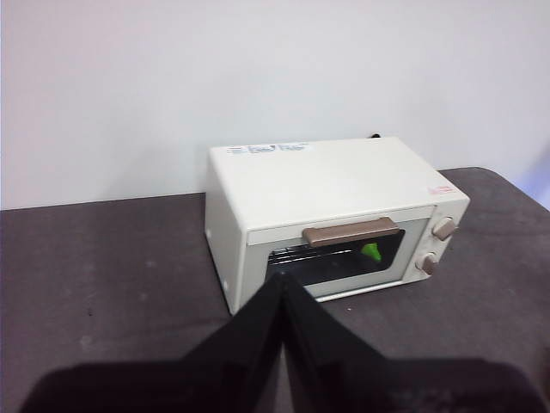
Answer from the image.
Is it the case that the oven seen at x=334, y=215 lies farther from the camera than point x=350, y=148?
no
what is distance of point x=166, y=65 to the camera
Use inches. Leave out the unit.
27.1
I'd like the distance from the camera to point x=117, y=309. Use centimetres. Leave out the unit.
59.9
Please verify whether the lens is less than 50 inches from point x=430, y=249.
yes
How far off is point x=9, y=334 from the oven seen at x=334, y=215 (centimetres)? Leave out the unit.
47.7
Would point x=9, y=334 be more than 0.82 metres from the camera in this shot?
no
